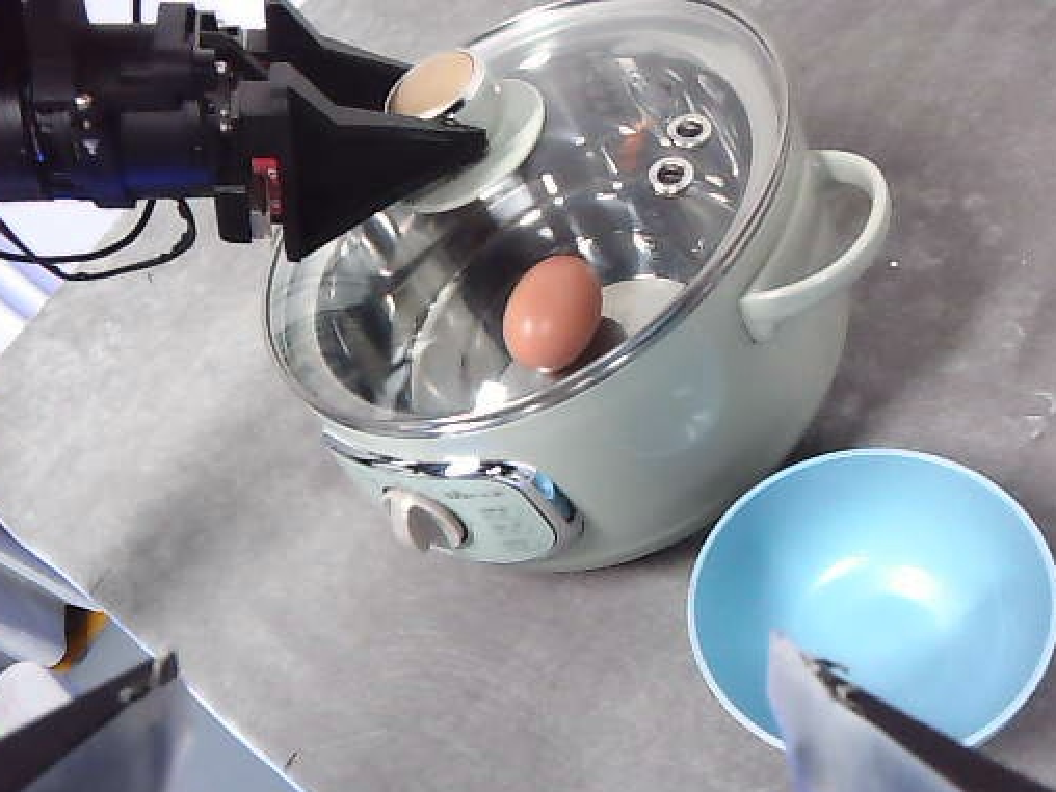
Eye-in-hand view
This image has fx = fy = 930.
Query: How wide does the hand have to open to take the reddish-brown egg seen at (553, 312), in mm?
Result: 44 mm
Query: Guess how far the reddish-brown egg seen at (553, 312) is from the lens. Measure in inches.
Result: 16.6 in
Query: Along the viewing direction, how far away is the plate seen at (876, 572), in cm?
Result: 36.7 cm
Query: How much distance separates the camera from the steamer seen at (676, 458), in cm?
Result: 35.9 cm
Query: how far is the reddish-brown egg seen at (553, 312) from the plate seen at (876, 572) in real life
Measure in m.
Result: 0.174 m
